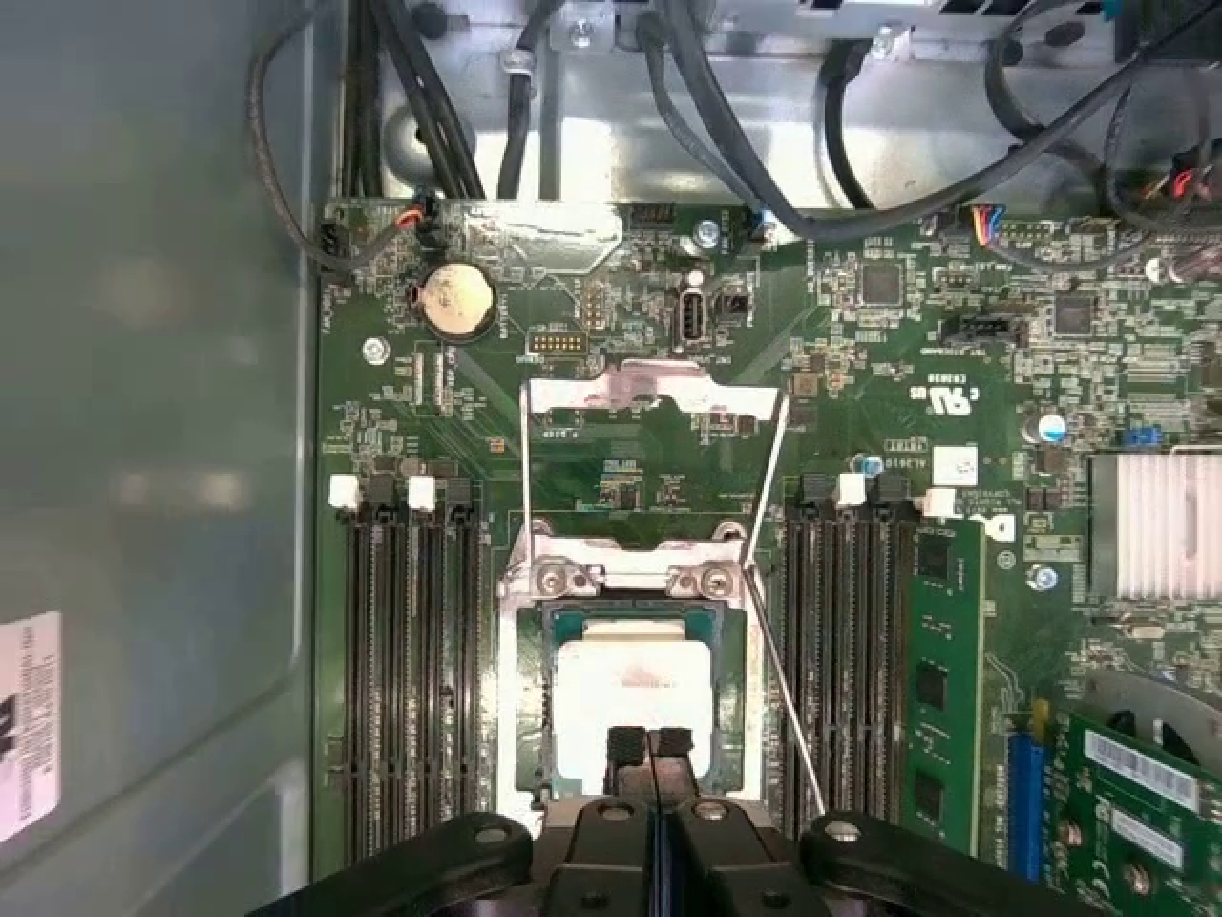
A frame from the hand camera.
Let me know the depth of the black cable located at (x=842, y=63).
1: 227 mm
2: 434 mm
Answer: 1
